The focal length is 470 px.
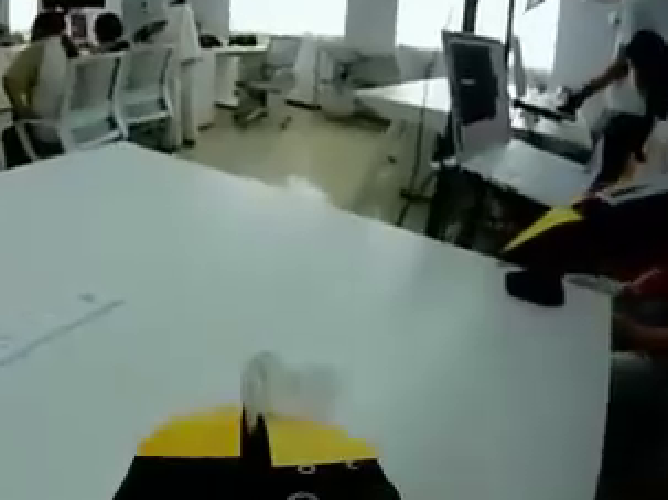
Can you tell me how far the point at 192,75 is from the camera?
347.1 cm

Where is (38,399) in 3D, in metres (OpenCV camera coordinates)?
(-0.274, 0.155, 0.367)

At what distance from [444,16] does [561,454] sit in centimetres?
468.9

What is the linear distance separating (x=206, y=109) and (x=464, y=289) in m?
3.979

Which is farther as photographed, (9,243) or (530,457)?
(9,243)

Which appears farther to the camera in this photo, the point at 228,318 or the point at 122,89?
the point at 122,89

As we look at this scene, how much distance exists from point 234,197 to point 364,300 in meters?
0.384

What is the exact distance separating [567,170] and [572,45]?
374.1 cm

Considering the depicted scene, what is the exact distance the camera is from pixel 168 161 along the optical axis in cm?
101.7

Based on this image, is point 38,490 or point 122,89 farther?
point 122,89

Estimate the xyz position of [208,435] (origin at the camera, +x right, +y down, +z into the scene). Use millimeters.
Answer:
(-25, 39, 89)

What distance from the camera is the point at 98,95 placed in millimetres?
2257

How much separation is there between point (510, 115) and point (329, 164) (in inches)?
102.94

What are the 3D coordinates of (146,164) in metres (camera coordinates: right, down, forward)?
(-0.425, -0.193, 0.989)

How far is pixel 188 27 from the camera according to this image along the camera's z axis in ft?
10.084

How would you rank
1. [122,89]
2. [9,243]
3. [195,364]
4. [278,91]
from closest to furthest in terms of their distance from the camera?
1. [195,364]
2. [9,243]
3. [122,89]
4. [278,91]

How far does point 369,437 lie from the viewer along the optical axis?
1.340 feet

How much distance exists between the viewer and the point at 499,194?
784 millimetres

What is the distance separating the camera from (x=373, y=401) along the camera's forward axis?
451 millimetres

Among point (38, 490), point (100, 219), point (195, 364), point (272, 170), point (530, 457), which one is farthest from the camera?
point (272, 170)

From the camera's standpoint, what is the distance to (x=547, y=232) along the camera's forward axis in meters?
0.217

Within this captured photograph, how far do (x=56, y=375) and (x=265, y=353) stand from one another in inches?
8.83

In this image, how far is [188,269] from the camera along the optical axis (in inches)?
24.54
